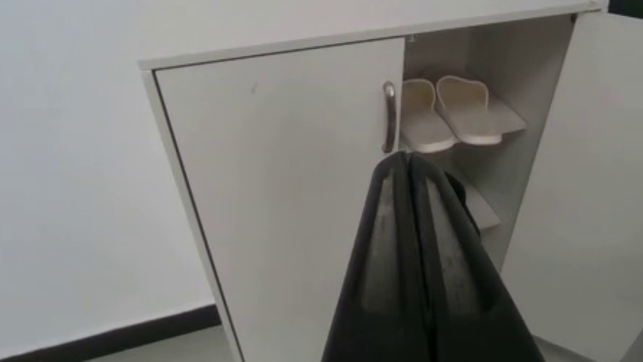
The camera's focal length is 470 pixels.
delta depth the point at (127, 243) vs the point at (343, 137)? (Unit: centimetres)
36.6cm

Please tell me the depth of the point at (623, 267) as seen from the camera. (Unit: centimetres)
68.8cm

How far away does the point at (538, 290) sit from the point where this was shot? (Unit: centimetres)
79.7cm

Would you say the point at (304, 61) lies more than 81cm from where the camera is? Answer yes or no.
no

